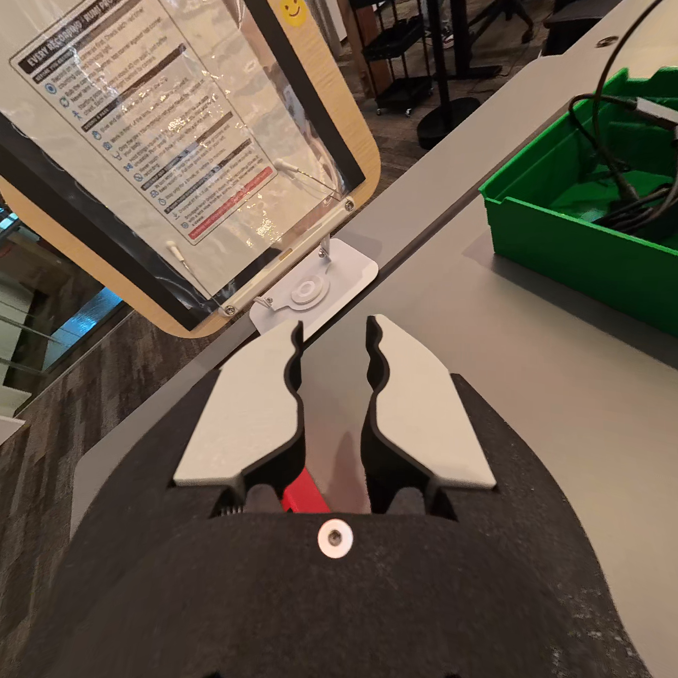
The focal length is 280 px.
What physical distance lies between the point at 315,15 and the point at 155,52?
189.91 inches

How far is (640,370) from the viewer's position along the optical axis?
0.857ft

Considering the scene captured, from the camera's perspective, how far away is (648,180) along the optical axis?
345 millimetres

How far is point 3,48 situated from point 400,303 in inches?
17.17

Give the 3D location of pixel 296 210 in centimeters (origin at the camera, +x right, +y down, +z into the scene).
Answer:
(-5.1, -15.3, 33.8)

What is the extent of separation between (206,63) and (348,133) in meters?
0.152

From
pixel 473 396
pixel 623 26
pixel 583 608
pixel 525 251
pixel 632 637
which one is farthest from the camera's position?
pixel 623 26

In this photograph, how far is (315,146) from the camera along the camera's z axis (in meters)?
0.323

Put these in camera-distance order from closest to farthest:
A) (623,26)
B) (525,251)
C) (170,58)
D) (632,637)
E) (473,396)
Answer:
(473,396), (632,637), (170,58), (525,251), (623,26)

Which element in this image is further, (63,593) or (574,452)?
(574,452)

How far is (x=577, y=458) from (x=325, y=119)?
42.2cm

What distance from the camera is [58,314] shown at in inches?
134.53

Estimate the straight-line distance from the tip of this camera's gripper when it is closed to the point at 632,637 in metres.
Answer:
0.295

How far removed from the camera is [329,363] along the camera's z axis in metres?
0.414

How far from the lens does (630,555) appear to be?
211mm

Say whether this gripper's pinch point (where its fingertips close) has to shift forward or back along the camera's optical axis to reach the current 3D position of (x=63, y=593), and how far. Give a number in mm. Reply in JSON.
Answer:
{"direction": "back", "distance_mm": 98}

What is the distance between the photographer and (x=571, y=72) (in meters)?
0.510

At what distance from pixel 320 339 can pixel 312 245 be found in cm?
15.3

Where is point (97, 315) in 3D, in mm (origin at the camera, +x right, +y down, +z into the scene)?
(-2335, -227, 2752)

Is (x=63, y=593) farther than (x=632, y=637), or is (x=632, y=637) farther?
(x=632, y=637)

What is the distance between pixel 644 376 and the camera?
0.258m

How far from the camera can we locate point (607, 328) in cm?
28.9

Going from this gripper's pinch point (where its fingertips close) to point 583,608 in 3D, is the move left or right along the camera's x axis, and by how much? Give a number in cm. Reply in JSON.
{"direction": "right", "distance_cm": 4.0}

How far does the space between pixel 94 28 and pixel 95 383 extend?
2635 mm

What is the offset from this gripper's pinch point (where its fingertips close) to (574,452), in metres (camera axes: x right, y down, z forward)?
(0.210, 0.109, 0.109)

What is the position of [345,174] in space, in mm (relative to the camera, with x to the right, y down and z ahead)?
(8, -199, 343)
